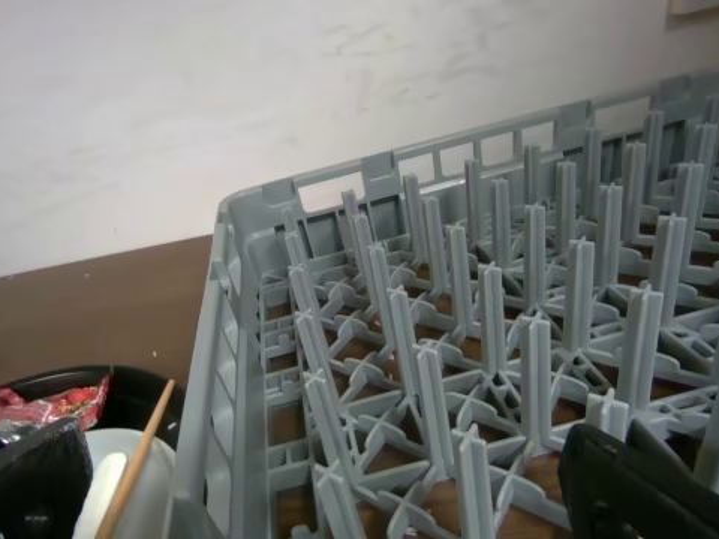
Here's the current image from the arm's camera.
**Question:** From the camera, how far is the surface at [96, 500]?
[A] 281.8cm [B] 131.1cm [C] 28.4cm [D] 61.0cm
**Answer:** C

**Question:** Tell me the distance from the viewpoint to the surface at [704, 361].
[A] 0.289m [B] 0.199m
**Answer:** A

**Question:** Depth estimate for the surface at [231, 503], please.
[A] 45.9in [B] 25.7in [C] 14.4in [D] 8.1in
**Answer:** D

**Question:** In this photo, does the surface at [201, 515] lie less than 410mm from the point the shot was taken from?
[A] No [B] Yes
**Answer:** B

